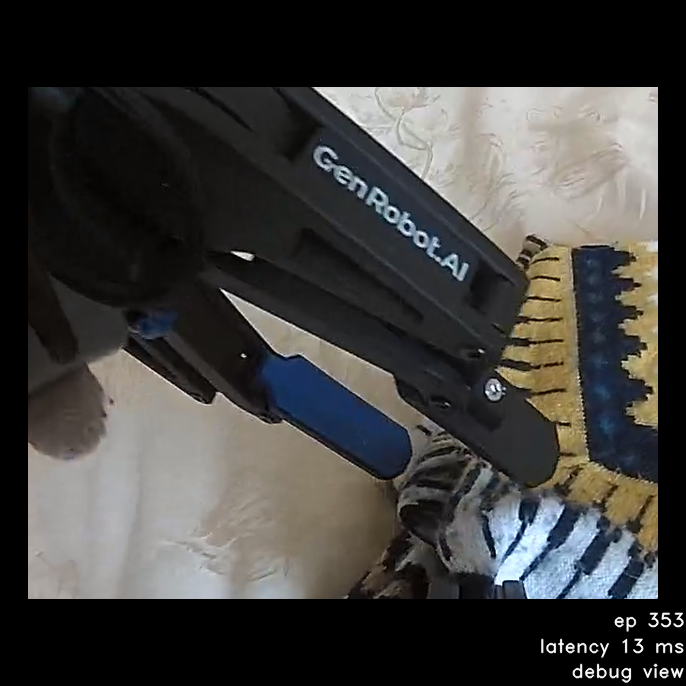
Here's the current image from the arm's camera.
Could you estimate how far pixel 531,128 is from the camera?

45.3 cm

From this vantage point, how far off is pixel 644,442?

21.2 cm

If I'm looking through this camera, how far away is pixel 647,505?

19.6 cm

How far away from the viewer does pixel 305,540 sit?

25.9 cm

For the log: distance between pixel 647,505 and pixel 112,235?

17.0 cm

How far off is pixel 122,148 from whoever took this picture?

10.7 cm

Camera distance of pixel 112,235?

11.8 cm

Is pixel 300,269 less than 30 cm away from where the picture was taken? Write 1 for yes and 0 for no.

1

